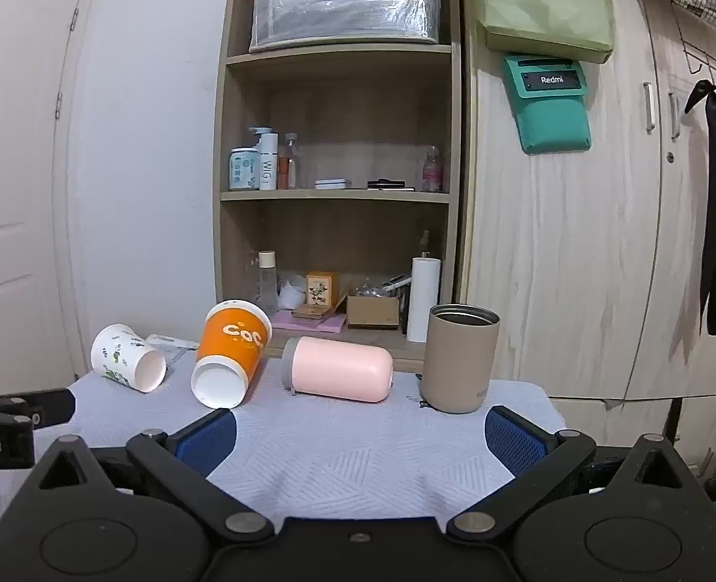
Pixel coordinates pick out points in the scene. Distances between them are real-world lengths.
Query: What is the Euclidean distance between the point at 166,317 and the point at 533,119?
Result: 1246 mm
Query: the depth at the point at 266,391?
Result: 424 mm
Query: Depth reading at the point at 533,119?
Result: 555 mm
Query: Find which of the point at 48,374 and the point at 432,505 lies farther from the camera.
Result: the point at 48,374
Query: is the point at 413,87 closer than 2000 mm to the camera
Result: yes
